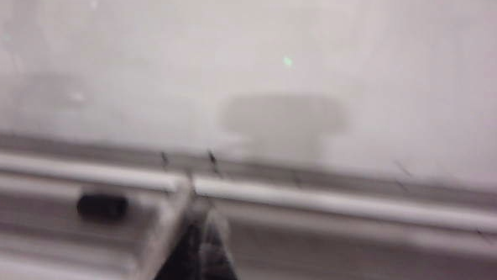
L/R of the marker @ (103, 206) w.r.t. gripper = left
TCP advance needed to reach the marker @ (103, 206) (cm) = 13
